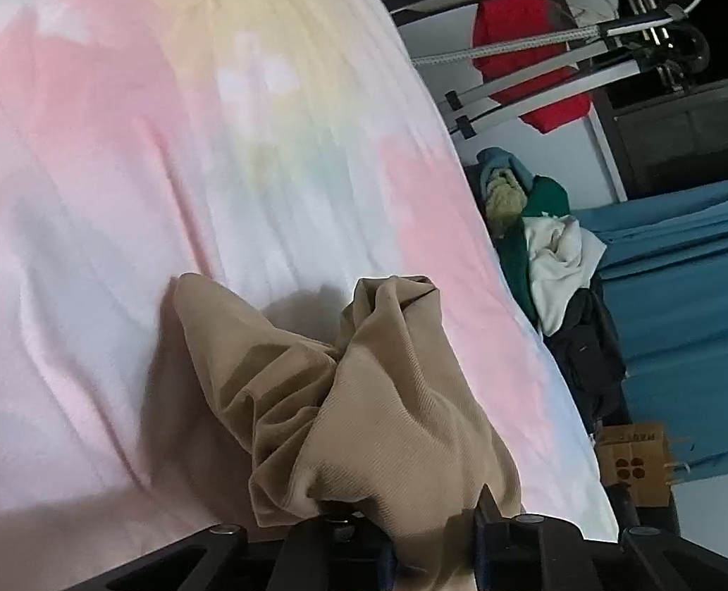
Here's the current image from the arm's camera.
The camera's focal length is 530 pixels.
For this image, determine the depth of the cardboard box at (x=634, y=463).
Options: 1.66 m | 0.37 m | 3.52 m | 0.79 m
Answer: 1.66 m
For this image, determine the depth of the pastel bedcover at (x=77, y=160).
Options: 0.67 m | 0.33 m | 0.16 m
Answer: 0.16 m
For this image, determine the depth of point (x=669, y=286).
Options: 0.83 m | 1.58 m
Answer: 1.58 m
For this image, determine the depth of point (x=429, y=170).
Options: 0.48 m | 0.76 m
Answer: 0.48 m
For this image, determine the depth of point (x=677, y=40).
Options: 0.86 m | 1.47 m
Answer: 0.86 m
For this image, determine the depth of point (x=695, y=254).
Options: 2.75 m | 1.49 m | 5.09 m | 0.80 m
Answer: 1.49 m
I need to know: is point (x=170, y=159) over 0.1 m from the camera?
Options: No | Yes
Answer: Yes
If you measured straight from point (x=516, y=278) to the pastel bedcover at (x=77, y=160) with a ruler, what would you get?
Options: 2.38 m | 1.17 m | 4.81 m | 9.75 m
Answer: 1.17 m
